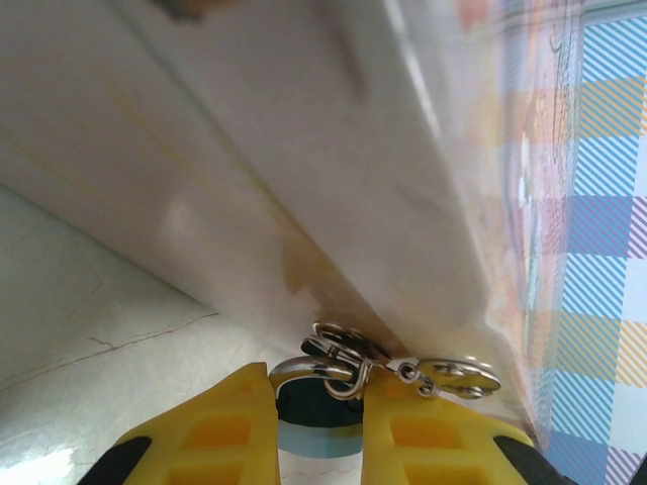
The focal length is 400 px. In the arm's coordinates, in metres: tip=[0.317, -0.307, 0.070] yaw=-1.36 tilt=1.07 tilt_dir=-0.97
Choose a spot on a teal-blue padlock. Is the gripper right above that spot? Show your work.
Teal-blue padlock: pixel (316, 433)
Going straight down, the gripper lands at: (321, 393)
Offset right in the picture ~ -0.005 m
Offset up in the picture ~ -0.007 m
Picture right, in the arm's axes = (cos(yaw), sin(yaw)) = (cos(-1.36), sin(-1.36)) = (0.209, -0.978)
Picture up, in the arm's axes = (-sin(yaw), cos(yaw)) = (0.978, 0.209)
Move = offset right * picture right + offset up * picture up = -0.005 * (0.209, -0.978) + (-0.007) * (0.978, 0.209) = (-0.008, 0.003) m
Goal = tip + move = (0.317, -0.307) + (-0.008, 0.003) = (0.309, -0.304) m
Length of the move = sqrt((-0.008)**2 + 0.003**2) = 0.009 m
Lined up (within 0.02 m)? 0.009 < 0.02, so yes
